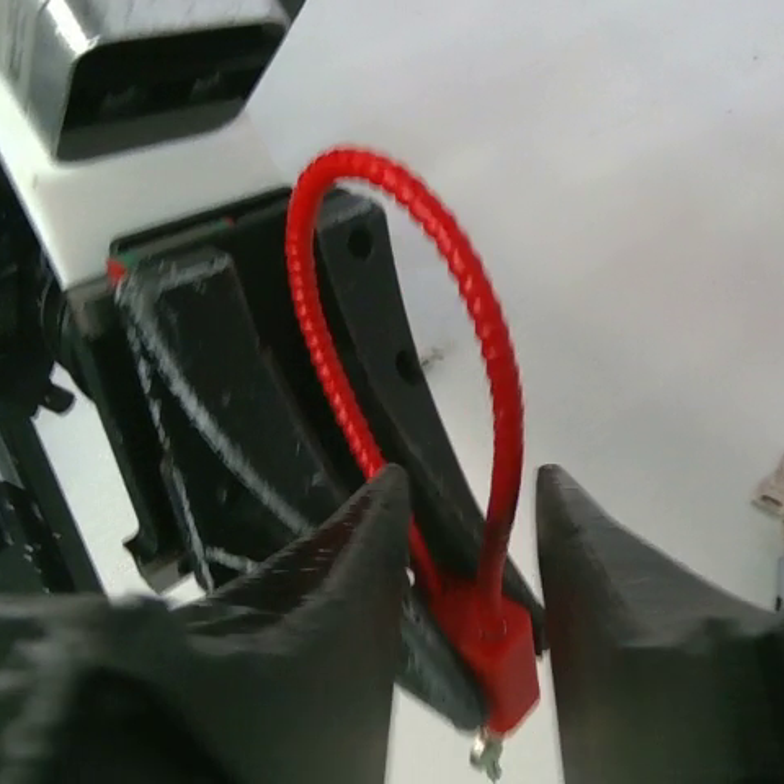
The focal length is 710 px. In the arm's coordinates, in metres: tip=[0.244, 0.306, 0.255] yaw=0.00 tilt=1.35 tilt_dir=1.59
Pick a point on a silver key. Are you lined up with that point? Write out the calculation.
Silver key: pixel (771, 498)
Going straight down, the gripper lands at: (479, 514)
Gap right in the image ≈ 0.145 m
Gap up in the image ≈ 0.070 m
Image right, in the arm's axes = (cos(yaw), sin(yaw)) = (cos(0.00), sin(0.00)) = (1.000, 0.000)
Image up, in the arm's axes = (-sin(yaw), cos(yaw)) = (0.000, 1.000)
Move = gap right × image right + gap up × image up = 0.145 × (1.000, 0.000) + 0.070 × (0.000, 1.000) = (0.145, 0.070) m
New position = tip + move = (0.244, 0.306) + (0.145, 0.070) = (0.389, 0.376) m
Length of the move = √(0.145² + 0.070²) = 0.161 m
Lined up (within 0.02 m)? 0.161 ≥ 0.02, so no
